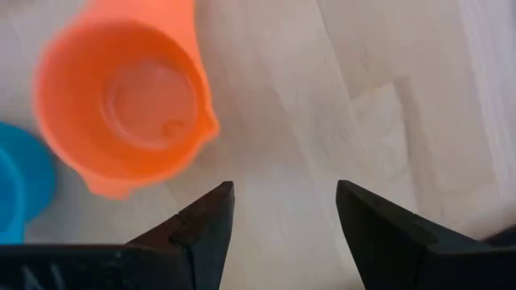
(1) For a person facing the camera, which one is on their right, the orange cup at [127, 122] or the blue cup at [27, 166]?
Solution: the blue cup
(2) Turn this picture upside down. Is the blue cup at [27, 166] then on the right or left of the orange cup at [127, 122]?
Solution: right
